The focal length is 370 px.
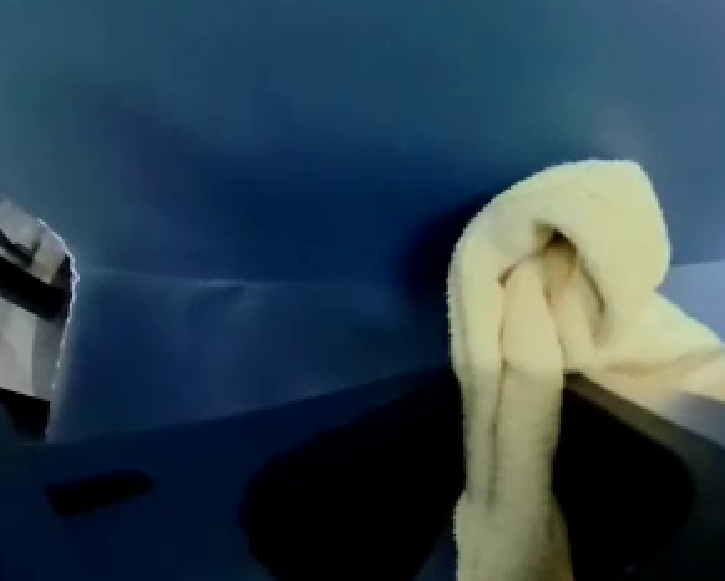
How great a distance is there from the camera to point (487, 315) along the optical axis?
98mm

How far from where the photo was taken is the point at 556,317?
9.4 cm

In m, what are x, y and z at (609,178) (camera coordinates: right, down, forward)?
(0.062, -0.026, 0.079)

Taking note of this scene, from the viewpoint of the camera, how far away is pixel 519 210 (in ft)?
0.287

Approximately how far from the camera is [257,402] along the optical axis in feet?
0.497

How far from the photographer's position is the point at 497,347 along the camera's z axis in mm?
99

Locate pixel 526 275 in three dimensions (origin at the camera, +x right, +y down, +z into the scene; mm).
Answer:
(42, -2, 94)

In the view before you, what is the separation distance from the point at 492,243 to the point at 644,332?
0.053 m

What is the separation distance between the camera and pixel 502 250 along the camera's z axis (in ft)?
0.306

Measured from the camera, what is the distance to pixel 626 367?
0.093 meters

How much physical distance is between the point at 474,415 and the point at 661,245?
7.0 centimetres

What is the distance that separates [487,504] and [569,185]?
9.5cm

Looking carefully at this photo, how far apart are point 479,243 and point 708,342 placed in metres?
0.079

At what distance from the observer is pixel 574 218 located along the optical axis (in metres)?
0.083

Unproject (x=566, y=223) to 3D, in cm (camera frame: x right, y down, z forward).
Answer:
(4.9, -1.5, 8.3)

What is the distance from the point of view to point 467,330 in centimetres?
10.1

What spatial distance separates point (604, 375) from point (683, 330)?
0.030m

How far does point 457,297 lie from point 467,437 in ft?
0.132
